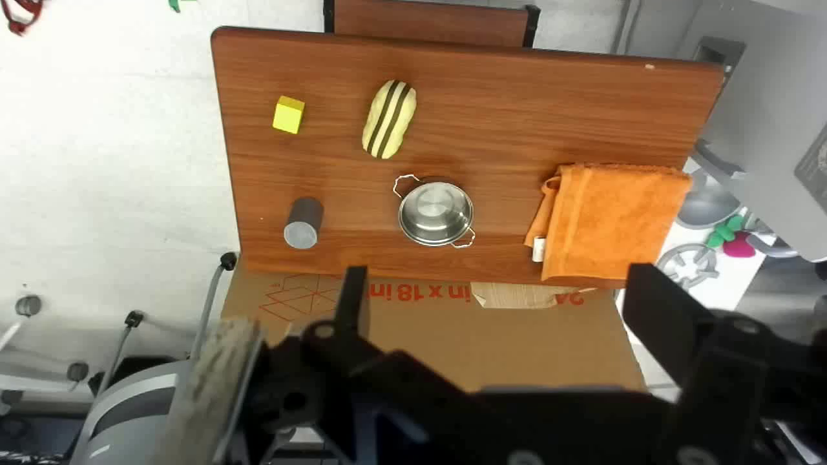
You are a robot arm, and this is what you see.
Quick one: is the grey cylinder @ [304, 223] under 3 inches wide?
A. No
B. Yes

B

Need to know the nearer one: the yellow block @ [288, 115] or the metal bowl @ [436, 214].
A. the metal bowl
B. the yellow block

B

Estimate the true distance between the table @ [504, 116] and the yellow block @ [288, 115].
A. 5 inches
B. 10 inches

B

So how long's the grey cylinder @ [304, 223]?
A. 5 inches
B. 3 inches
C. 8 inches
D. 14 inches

B

